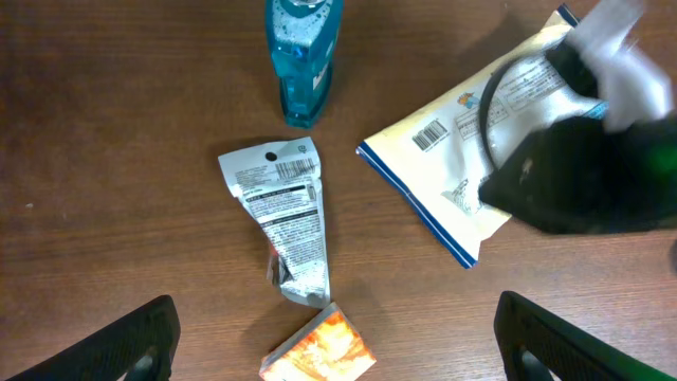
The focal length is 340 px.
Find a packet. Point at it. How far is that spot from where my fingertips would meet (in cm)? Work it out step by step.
Where the fingertips would meet: at (335, 312), depth ≈ 9.5 cm
Packet: at (271, 170), depth ≈ 27.1 cm
Ahead = object depth - fingertip depth = 27.1 - 9.5 = 17.6 cm
Right of the fingertips ≈ -5.3 cm
Down from the fingertips ≈ -4.9 cm
Straight-line distance = sqrt(ahead^2 + right^2 + down^2) = sqrt(17.6^2 + (-5.3)^2 + (-4.9)^2) = 19.0 cm
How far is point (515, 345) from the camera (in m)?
0.085
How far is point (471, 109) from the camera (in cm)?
28.5
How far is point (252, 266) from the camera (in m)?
0.284
